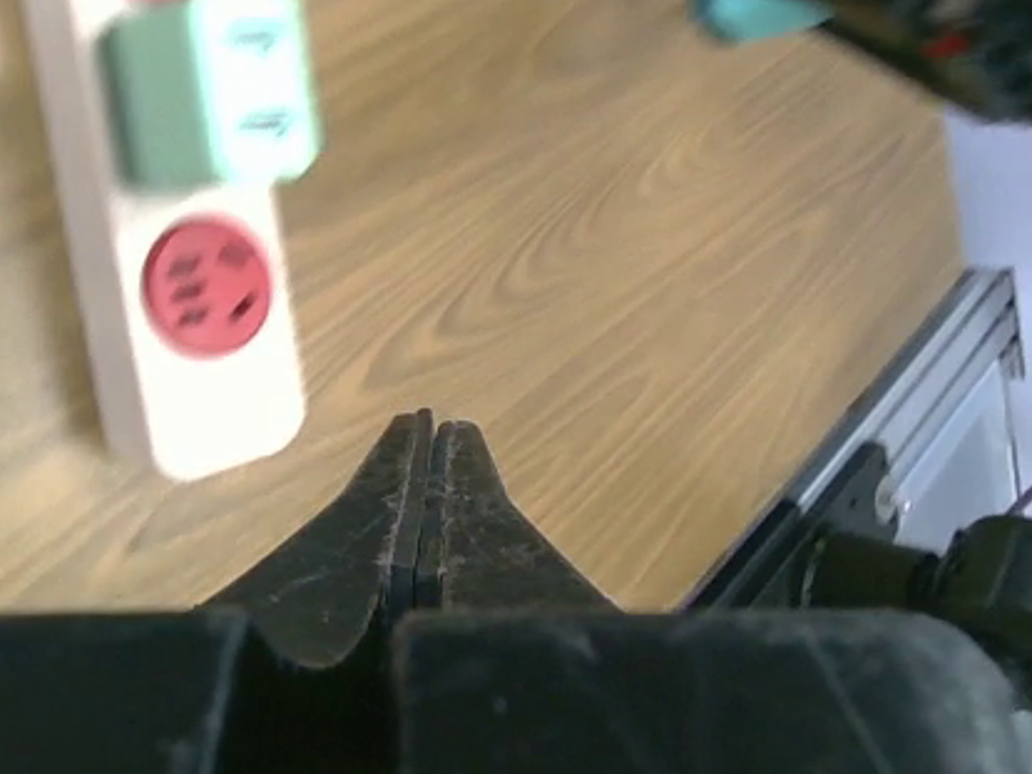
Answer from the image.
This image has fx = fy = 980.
If this photo were cut into a left photo and a right photo, which one, left or right, would the red outlet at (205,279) mostly be missing from?
Right
If the red outlet were dragged vertically to the bottom of the photo, would the bottom-right quarter contain it?
No
